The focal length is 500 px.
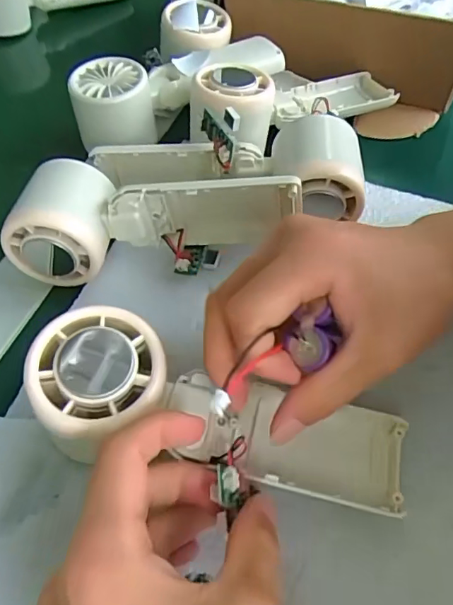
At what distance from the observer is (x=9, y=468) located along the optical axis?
0.761 ft

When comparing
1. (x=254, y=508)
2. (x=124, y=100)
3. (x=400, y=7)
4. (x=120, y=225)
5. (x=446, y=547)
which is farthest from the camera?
(x=400, y=7)

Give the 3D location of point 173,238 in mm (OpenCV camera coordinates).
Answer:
(-32, -39, 300)

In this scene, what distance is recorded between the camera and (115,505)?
0.154m

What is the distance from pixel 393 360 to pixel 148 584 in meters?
0.118

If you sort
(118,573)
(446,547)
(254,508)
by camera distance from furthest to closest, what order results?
(446,547) → (254,508) → (118,573)

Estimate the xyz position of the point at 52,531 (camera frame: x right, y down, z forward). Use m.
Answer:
(-0.074, 0.097, 0.218)

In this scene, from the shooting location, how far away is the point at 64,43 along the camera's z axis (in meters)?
0.524

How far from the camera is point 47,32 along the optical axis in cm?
51.3

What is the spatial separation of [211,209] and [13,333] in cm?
13.2

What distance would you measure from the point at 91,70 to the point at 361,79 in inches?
8.43

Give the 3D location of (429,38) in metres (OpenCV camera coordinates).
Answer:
(0.153, -0.199, 0.375)

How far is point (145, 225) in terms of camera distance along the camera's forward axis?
282mm

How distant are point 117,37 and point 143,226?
1.250 feet

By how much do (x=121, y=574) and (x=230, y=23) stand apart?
393mm

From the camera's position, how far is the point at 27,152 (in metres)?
0.693

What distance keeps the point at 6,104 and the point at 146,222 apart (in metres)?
0.461

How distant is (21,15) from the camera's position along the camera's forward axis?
1.581 feet

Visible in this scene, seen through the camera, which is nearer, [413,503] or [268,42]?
[413,503]

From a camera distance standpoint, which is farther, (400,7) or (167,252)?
(400,7)

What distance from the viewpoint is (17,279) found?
301mm

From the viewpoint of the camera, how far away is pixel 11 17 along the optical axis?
476 mm

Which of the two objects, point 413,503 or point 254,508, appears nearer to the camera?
point 254,508
